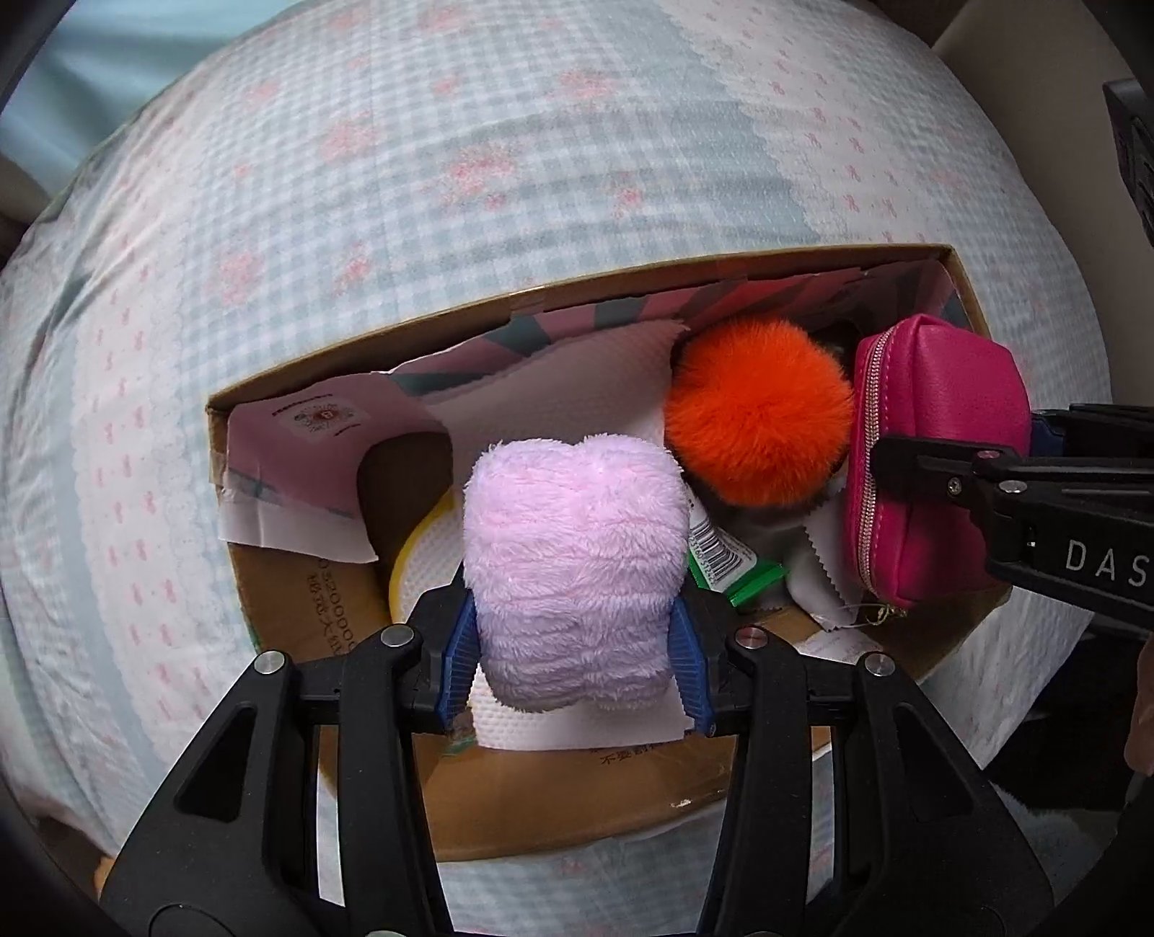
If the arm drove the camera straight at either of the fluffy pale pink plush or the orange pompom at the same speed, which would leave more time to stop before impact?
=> the orange pompom
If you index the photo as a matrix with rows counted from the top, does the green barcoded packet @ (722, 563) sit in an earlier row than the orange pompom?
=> no
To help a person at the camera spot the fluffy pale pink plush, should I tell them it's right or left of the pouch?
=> left
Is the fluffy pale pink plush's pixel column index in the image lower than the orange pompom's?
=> yes
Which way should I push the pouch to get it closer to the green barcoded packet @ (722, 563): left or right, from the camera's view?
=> left
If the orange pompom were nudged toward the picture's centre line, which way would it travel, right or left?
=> left
